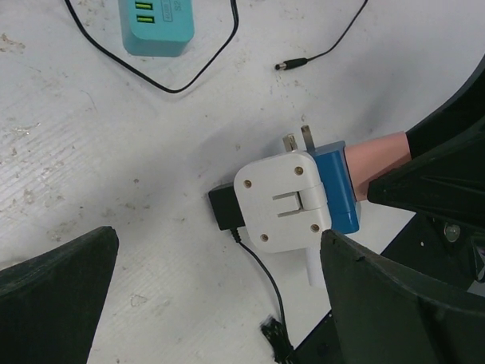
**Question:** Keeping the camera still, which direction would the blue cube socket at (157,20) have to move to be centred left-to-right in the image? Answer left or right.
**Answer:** Right.

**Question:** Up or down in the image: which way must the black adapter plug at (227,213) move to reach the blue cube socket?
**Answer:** Up.

